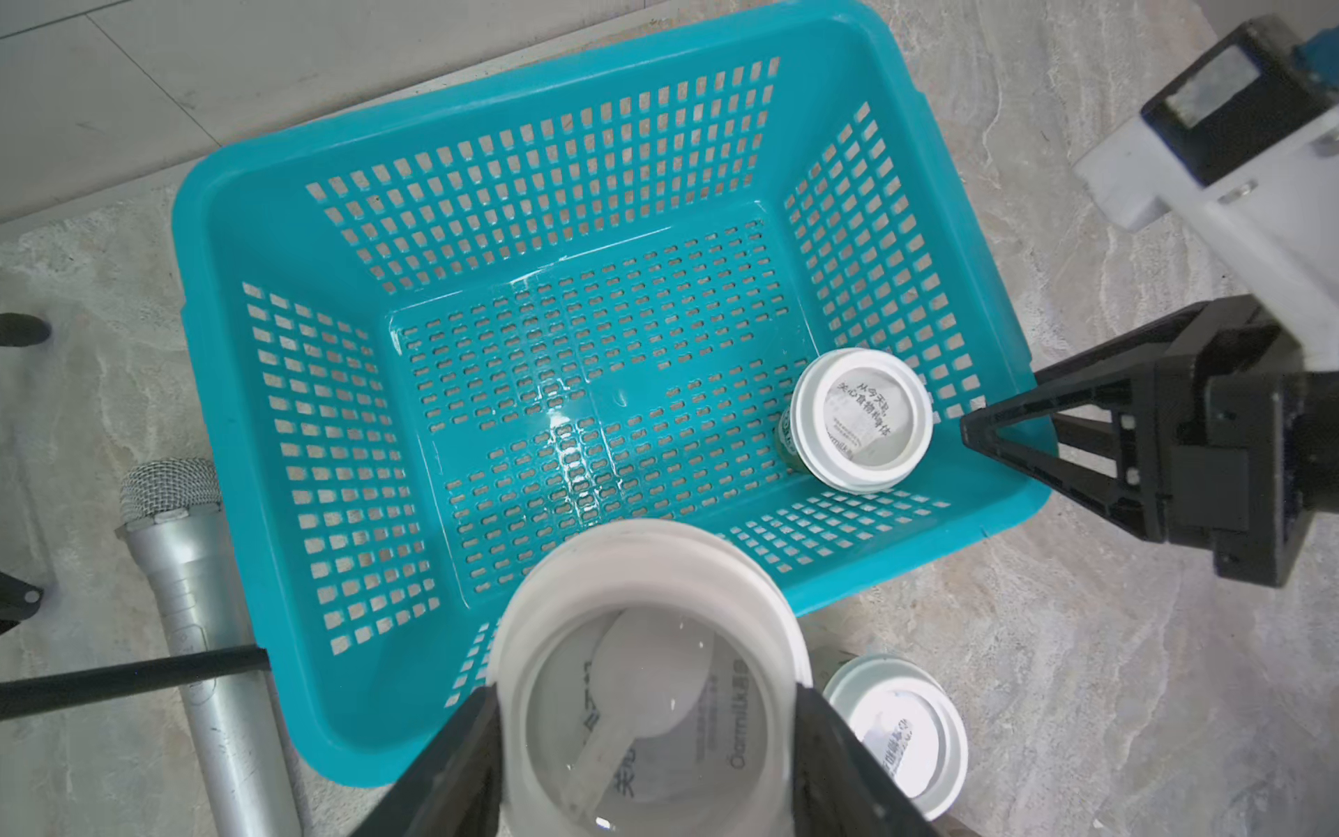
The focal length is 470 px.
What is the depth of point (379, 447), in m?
0.266
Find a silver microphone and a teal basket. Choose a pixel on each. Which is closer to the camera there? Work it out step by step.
Silver microphone: at (174, 533), depth: about 24.1 cm
Teal basket: at (523, 283), depth: about 31.2 cm
Compare the depths: 24.1 < 31.2
Closer to the camera: silver microphone
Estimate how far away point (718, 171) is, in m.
0.306
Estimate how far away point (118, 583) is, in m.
0.274
